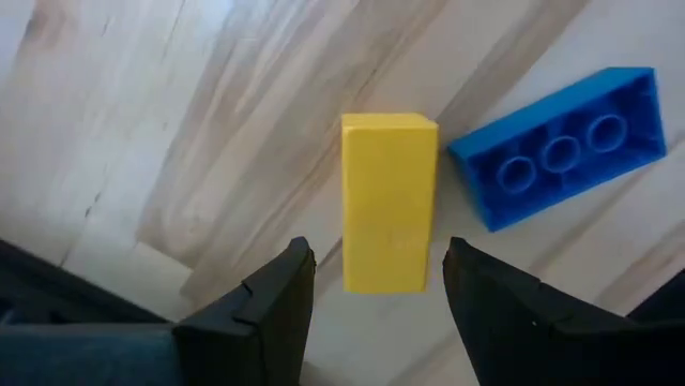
The horizontal offset in the image from the tool tip to the blue block at pixel (557, 150) is 2.3 inches to the right.
Straight-line range from the fingertips to the yellow block at pixel (389, 202): 0.7 inches.
For the arm to point straight at the blue block at pixel (557, 150), its up/down shift in the gripper's own frame is 1.2 inches up.
